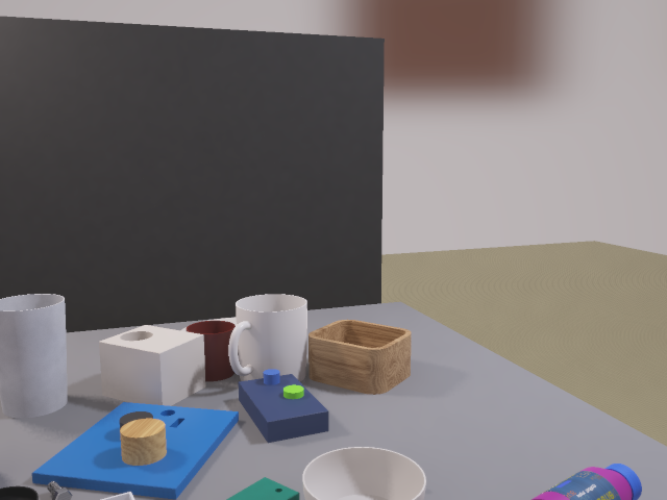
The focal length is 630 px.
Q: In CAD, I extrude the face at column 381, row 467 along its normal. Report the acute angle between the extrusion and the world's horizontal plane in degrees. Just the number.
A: 16
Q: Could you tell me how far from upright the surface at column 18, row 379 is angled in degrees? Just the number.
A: 3
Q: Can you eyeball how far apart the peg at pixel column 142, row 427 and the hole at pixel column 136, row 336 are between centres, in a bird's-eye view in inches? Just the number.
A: 7
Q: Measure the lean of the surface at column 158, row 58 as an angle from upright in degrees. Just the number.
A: 0
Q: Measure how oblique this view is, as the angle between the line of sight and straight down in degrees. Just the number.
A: 80
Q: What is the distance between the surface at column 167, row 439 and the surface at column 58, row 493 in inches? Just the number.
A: 5
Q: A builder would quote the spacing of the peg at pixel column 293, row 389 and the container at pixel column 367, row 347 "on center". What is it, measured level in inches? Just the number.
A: 5
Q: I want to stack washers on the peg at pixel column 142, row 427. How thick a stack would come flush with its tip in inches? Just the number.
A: 1
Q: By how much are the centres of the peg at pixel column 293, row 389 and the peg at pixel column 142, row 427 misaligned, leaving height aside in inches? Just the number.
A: 7
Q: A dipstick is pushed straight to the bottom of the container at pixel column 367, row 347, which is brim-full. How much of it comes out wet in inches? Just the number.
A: 2
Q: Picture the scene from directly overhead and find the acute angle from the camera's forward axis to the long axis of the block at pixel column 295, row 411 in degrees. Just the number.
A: 23
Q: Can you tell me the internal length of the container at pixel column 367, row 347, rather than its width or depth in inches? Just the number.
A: 4
